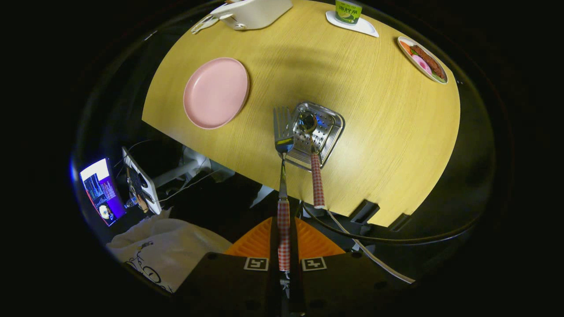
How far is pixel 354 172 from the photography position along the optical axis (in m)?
0.300

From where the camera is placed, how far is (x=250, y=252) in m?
0.080

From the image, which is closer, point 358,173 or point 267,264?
point 267,264

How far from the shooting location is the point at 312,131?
0.278 m

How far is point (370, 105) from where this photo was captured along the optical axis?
24.0 cm

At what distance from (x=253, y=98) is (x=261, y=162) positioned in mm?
170

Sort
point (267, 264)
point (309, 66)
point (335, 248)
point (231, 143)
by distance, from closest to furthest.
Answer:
point (267, 264), point (335, 248), point (309, 66), point (231, 143)

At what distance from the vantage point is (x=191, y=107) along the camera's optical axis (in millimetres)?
301

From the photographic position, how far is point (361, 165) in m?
0.290

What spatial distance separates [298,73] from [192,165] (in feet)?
4.944

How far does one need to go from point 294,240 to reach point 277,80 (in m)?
0.315

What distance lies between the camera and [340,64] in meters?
0.218

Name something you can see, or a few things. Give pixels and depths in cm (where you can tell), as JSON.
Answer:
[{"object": "fork", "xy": [282, 145]}, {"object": "holder", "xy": [328, 132], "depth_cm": 27.4}]

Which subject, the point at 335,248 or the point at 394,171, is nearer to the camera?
the point at 335,248

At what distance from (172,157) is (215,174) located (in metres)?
0.561

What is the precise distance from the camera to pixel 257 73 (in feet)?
0.840

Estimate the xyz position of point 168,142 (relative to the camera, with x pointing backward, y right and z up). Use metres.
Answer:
(-1.057, -1.145, 0.242)

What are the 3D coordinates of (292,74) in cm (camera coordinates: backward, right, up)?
(-24.6, 1.5, 21.6)
